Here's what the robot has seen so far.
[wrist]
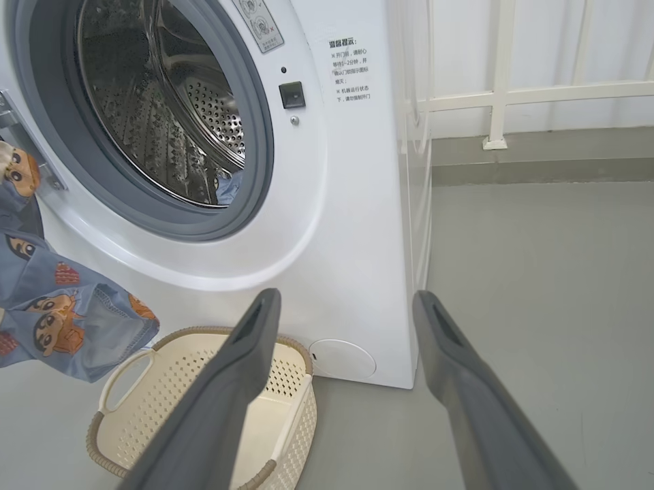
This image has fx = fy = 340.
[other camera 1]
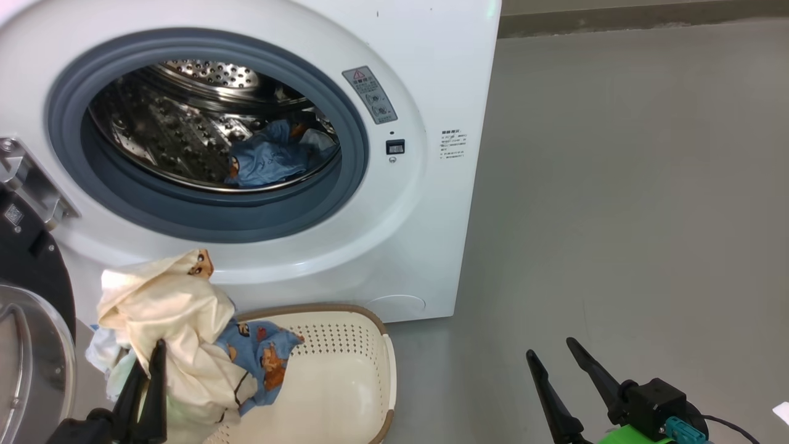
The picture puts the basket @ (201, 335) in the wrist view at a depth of 55.9 cm.
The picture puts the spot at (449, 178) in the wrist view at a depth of 101.2 cm.
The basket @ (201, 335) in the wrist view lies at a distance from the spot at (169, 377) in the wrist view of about 9.5 cm.
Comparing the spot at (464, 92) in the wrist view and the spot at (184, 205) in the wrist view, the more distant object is the spot at (464, 92) in the wrist view.
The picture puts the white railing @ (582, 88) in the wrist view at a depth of 89.1 cm.
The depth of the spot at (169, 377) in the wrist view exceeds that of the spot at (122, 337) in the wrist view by 25.7 cm.
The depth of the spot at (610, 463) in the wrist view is 39.5 cm.
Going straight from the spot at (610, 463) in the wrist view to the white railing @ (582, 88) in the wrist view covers 94.5 cm.
